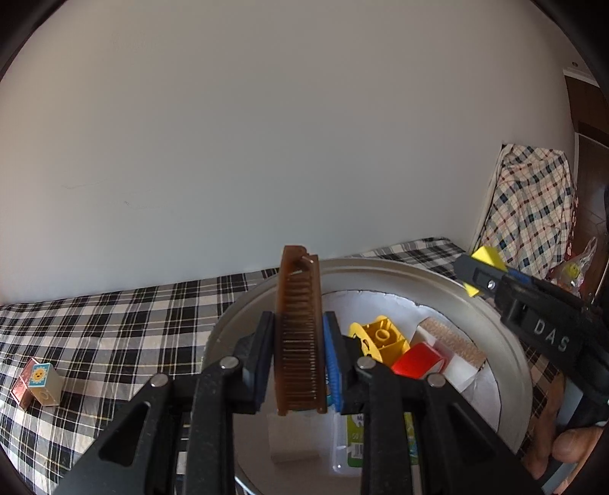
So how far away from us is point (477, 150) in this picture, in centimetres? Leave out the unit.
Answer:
39.1
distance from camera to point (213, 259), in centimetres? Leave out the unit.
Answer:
32.9
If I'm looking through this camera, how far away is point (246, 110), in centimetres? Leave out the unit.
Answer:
24.9
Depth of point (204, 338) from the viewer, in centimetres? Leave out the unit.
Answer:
23.2
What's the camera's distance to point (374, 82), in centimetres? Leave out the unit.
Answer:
26.6
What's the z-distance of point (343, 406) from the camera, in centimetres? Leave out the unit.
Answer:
6.4
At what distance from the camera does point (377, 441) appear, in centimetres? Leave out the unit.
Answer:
4.4
